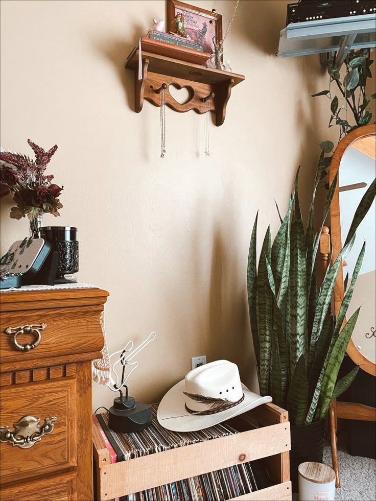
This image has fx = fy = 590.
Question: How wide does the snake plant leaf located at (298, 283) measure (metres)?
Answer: Approximately 0.06 m.

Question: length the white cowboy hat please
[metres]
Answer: Approximately 0.37 m.

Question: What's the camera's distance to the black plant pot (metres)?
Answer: Approximately 2.06 m.

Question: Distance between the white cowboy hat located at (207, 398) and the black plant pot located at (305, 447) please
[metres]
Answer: Approximately 0.45 m.

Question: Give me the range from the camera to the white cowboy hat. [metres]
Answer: Approximately 1.88 m.

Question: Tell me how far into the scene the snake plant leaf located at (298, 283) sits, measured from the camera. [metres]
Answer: Approximately 2.07 m.

